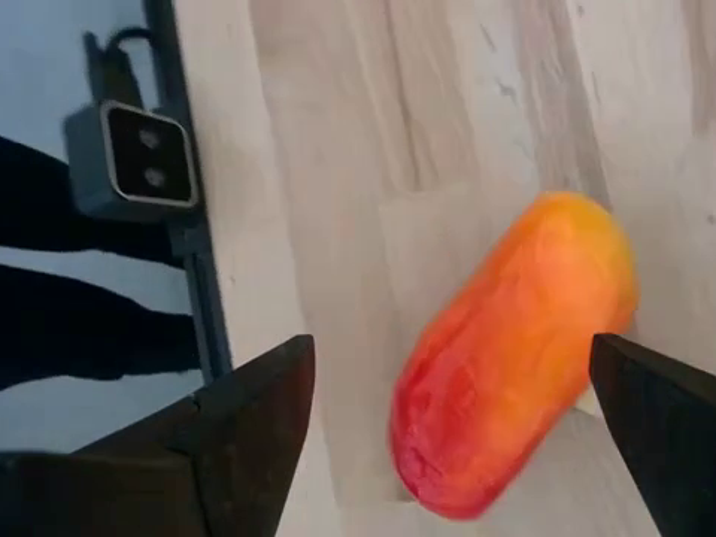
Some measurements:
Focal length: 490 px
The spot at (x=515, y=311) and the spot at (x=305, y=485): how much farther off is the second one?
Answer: 8.8 cm
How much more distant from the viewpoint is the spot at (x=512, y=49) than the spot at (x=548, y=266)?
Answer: 4.7 cm
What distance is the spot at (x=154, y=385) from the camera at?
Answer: 127.2 cm
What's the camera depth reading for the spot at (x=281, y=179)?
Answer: 23.5 cm
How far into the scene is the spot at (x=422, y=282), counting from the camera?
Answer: 20.7 cm
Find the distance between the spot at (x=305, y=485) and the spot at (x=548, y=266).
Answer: 16.1 cm
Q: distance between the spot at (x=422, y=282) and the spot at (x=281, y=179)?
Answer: 8.5 cm
